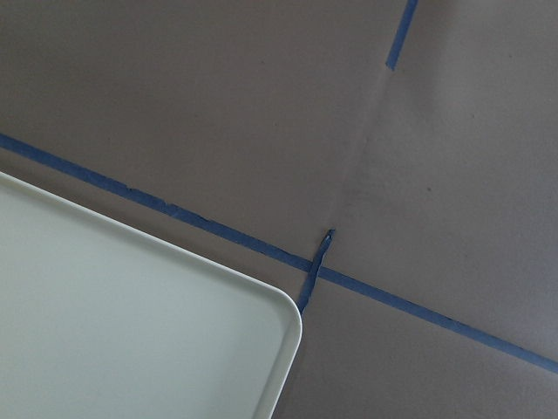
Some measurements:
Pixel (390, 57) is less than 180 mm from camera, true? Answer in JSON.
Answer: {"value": false}
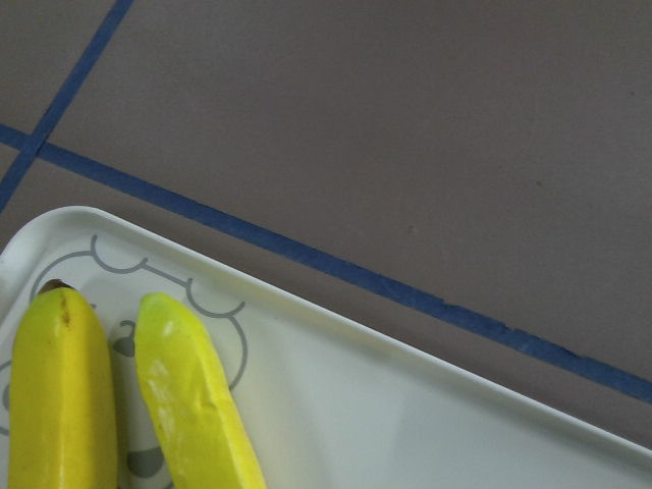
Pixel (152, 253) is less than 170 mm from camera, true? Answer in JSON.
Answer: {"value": false}
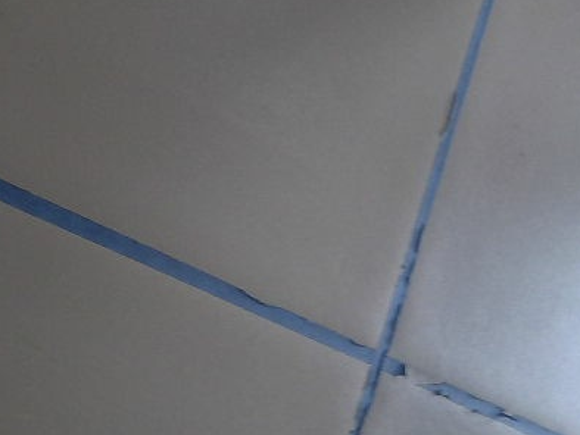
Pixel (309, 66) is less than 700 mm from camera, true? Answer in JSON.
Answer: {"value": true}
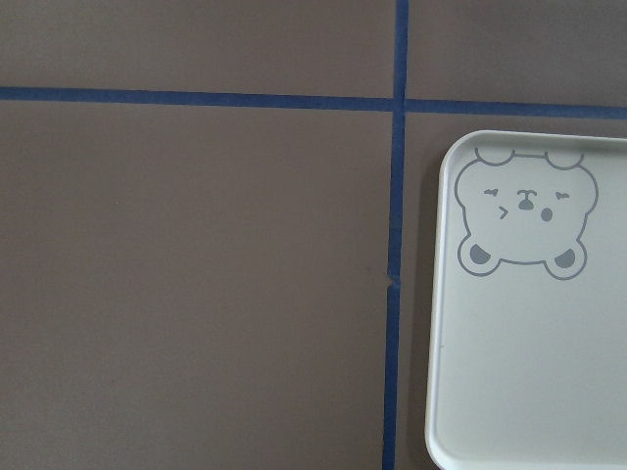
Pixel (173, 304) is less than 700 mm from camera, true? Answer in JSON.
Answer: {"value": true}
